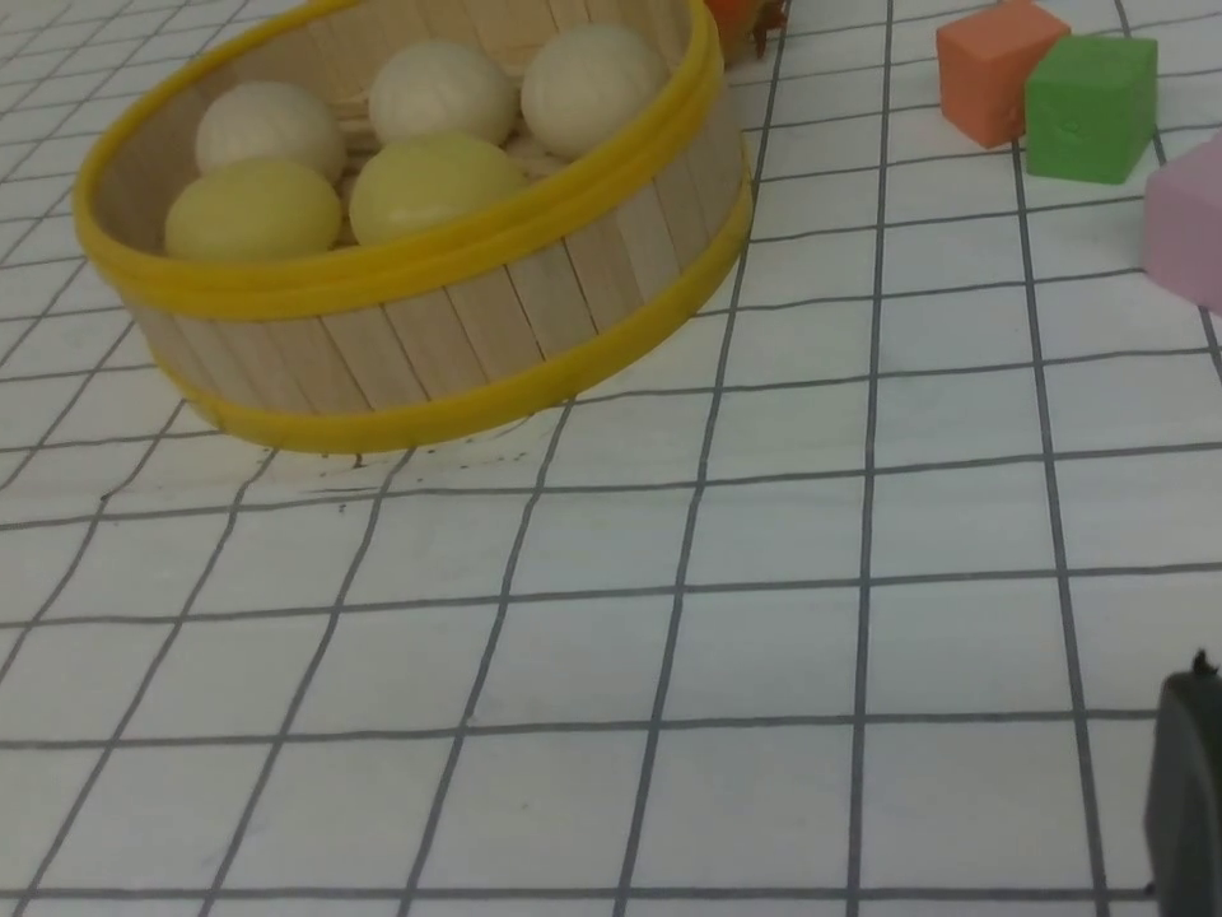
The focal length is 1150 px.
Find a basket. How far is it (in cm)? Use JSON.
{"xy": [448, 324], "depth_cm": 33.1}
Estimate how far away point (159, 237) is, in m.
0.410
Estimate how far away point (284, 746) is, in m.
0.290
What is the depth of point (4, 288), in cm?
48.8
